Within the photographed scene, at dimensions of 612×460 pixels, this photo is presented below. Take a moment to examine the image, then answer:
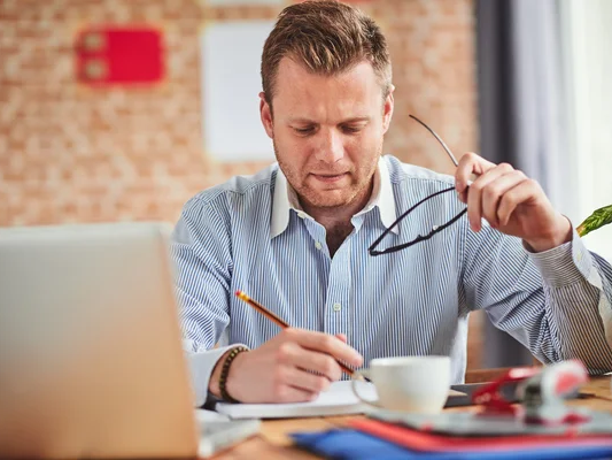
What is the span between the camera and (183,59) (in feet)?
14.0

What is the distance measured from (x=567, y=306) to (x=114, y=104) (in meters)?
3.17

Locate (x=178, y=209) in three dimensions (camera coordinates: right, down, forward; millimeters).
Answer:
(-625, -99, 4253)

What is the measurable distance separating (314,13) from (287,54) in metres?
0.13

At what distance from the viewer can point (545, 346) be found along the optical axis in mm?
1644

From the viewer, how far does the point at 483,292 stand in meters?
1.81

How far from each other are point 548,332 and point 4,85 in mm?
3361

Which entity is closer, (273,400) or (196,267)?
(273,400)

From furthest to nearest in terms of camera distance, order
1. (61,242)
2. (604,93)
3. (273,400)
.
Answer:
(604,93) → (273,400) → (61,242)

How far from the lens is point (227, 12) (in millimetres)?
4241

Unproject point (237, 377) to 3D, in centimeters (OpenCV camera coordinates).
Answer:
(-10, 22, 127)

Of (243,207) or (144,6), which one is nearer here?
(243,207)

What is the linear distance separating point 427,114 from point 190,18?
126 cm

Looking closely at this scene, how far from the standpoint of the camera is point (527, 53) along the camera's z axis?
3.80 meters

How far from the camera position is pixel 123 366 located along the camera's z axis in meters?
0.81

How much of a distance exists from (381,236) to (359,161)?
0.55 feet

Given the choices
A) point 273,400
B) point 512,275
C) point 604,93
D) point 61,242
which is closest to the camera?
point 61,242

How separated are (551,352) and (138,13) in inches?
126

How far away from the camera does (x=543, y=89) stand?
375 cm

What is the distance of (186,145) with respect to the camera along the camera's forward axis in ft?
14.0

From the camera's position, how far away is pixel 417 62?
169 inches

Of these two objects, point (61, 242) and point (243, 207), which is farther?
point (243, 207)

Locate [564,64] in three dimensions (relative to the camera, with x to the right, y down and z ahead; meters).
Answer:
(1.14, -0.73, 3.81)
